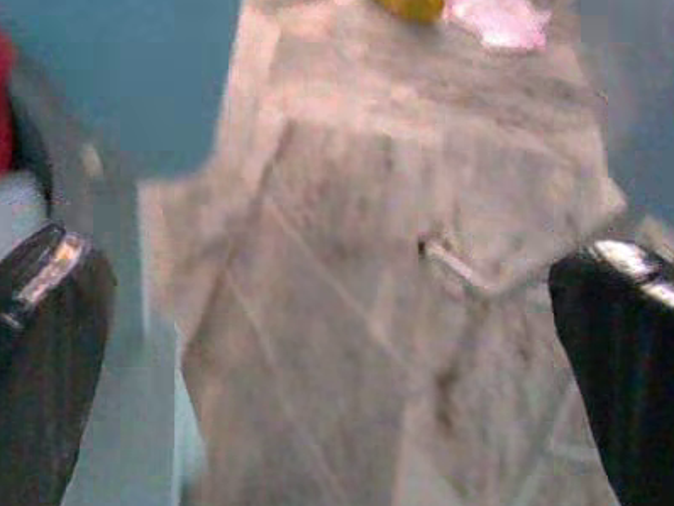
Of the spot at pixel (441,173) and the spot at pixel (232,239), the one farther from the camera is the spot at pixel (441,173).
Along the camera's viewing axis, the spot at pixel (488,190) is 125.3 centimetres out.
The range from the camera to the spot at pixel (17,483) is 6.6 centimetres.
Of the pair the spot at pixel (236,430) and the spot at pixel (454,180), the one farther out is the spot at pixel (454,180).
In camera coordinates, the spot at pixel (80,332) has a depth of 8.4 centimetres.
